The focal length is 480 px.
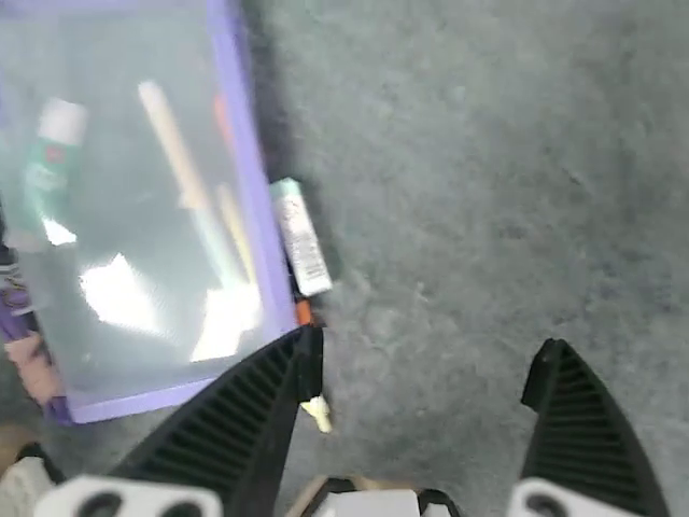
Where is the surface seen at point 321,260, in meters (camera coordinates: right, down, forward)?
(-0.018, 0.001, 0.251)

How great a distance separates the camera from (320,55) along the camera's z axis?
0.261 metres

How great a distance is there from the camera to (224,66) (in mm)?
263

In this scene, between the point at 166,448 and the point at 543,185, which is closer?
the point at 166,448

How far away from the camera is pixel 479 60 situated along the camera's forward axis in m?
0.258

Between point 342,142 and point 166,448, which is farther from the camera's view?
point 342,142

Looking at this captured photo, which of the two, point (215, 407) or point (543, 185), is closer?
point (215, 407)

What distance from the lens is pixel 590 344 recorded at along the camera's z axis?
260 millimetres

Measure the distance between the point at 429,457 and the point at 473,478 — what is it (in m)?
0.027

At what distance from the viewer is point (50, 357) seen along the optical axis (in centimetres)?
27.5

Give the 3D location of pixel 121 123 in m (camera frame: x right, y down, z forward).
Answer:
(-0.128, -0.074, 0.267)

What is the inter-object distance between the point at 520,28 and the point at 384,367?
0.194 metres

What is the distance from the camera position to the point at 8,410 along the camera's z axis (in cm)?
27.7

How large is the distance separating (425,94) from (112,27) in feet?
0.572

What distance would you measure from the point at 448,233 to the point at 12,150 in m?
0.246

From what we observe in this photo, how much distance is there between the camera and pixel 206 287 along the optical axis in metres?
0.269

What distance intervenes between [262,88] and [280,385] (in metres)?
0.200

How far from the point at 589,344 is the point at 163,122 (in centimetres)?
25.9

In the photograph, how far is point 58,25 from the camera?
0.266 m

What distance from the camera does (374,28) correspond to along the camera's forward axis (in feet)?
0.852

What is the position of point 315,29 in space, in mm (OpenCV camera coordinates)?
(-21, -123, 261)
